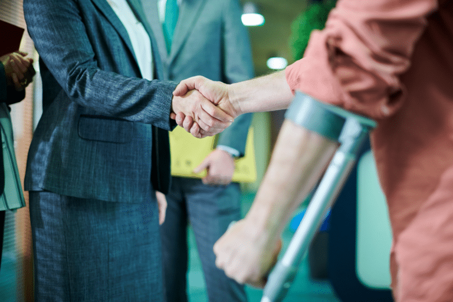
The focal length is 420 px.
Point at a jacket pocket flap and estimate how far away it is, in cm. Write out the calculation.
Pixel: (105, 129)
Edge pixels: (78, 125), (131, 132)
Apparent span = √((131 - 78)² + (132 - 125)²) = 53 px
Actual span ≈ 11.7 cm
Depth = focal length · actual span / apparent span = 420 · 11.7 / 53 = 92.7 cm
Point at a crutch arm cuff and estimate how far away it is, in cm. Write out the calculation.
Pixel: (321, 116)
Edge pixels: (288, 108), (373, 127)
Apparent span = √((373 - 288)² + (127 - 108)²) = 87 px
Actual span ≈ 11.3 cm
Depth = focal length · actual span / apparent span = 420 · 11.3 / 87 = 54.6 cm
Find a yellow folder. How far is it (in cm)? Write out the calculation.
Pixel: (201, 149)
Edge pixels: (170, 148), (255, 164)
Apparent span = √((255 - 170)² + (164 - 148)²) = 86 px
Actual span ≈ 28.5 cm
Depth = focal length · actual span / apparent span = 420 · 28.5 / 86 = 139.2 cm
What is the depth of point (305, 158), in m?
0.552
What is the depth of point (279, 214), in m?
0.571
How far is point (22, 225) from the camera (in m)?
1.328
